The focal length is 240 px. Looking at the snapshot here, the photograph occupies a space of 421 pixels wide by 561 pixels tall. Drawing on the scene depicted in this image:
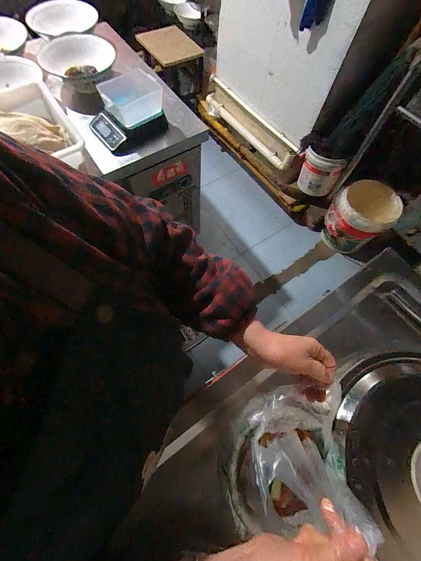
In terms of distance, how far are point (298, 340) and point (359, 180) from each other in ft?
4.43

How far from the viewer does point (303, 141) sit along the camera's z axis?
4.242 ft

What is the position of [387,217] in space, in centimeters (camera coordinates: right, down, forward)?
(96.1, -34.3, 131.5)

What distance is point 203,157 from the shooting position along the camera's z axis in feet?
5.38

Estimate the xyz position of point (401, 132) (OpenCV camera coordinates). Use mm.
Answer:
(832, -644, 1052)

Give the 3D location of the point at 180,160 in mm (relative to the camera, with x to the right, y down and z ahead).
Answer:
(-110, -434, 873)

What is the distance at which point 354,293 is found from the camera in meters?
0.57

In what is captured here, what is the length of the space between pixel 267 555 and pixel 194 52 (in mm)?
2153

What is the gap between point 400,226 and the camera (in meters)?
1.29

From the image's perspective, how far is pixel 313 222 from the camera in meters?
1.53

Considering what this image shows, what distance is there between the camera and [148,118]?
2.488ft

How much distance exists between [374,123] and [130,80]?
1006mm

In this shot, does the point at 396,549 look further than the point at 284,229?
No

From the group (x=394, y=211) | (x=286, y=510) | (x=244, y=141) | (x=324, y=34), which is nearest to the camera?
(x=286, y=510)

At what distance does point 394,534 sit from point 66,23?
1658 mm

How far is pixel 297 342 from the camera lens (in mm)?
319

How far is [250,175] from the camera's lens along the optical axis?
163.2 centimetres

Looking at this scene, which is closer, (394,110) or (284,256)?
(394,110)

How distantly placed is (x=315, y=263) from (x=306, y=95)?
899 mm

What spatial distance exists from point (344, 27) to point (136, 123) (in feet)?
2.80

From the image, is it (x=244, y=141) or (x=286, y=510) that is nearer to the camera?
(x=286, y=510)

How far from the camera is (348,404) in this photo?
0.44 metres

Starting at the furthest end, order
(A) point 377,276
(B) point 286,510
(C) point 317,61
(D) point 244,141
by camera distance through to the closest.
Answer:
(D) point 244,141 > (C) point 317,61 > (A) point 377,276 > (B) point 286,510
